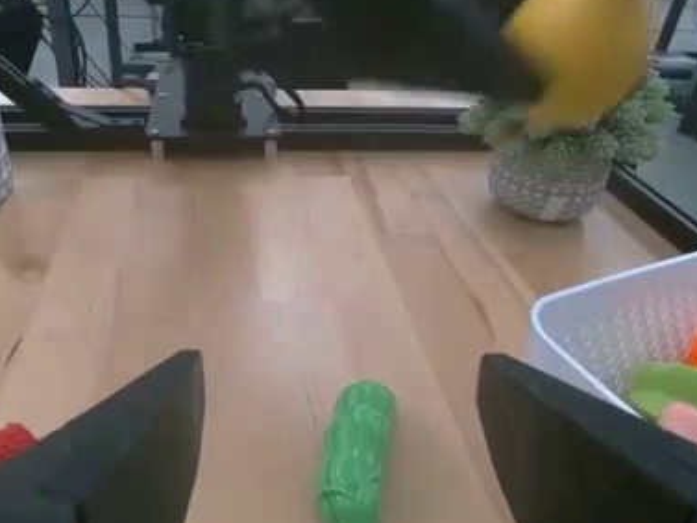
- estimated depth of pixel column 513, row 152: 484mm
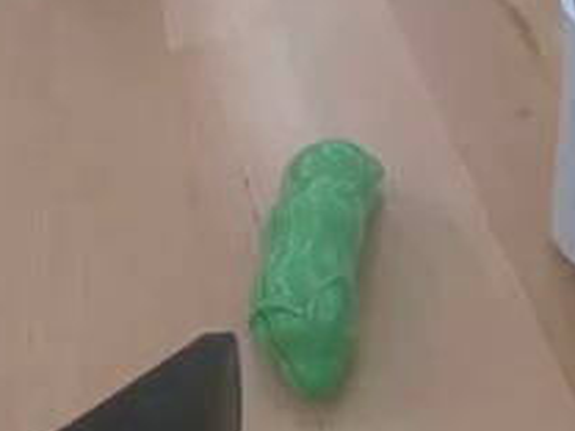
- estimated depth of pixel column 429, row 227: 292mm
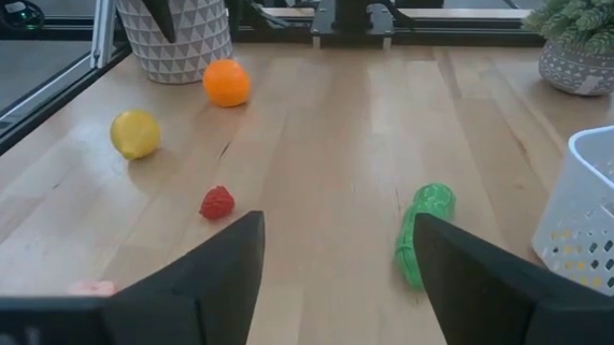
- estimated depth of pixel column 384, row 272: 239mm
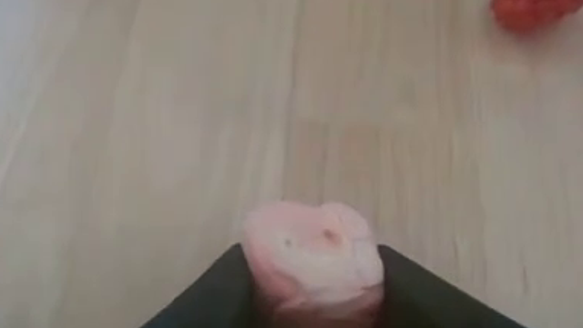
- estimated depth of pixel column 103, row 223: 118mm
